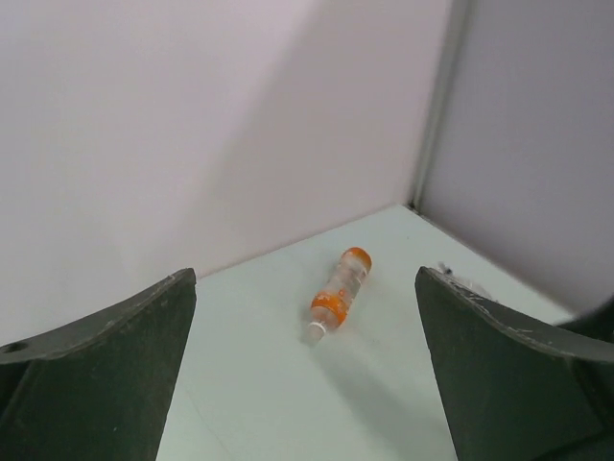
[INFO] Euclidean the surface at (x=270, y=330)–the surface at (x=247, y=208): 23.8 centimeters
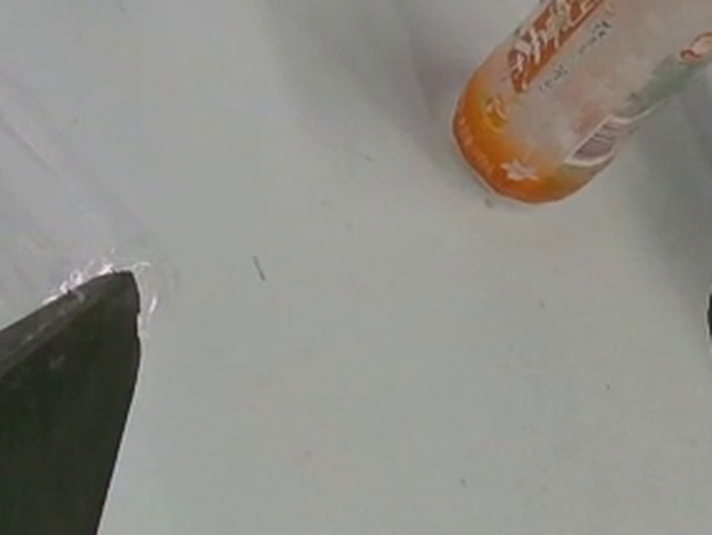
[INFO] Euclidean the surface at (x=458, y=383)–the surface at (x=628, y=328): 8.6 centimeters
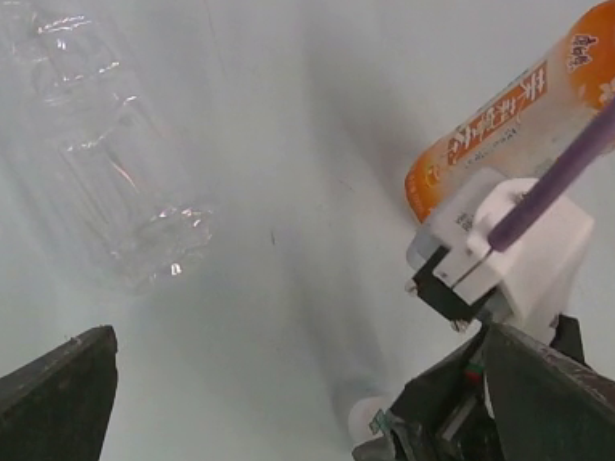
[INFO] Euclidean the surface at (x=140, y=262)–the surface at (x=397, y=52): 25.9 centimeters
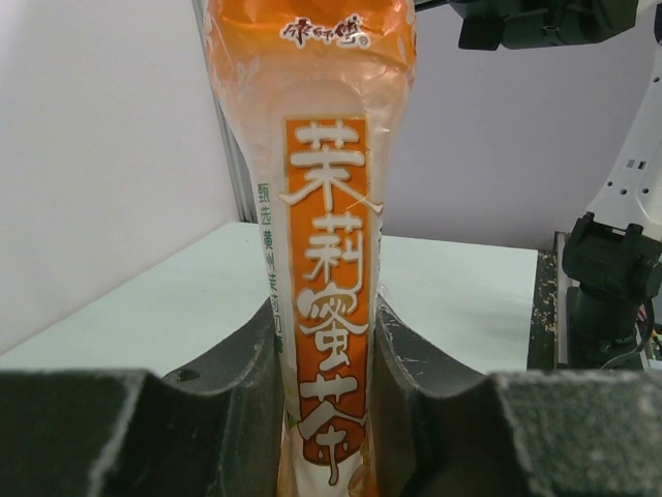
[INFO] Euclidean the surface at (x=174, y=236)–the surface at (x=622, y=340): 80.2 centimeters
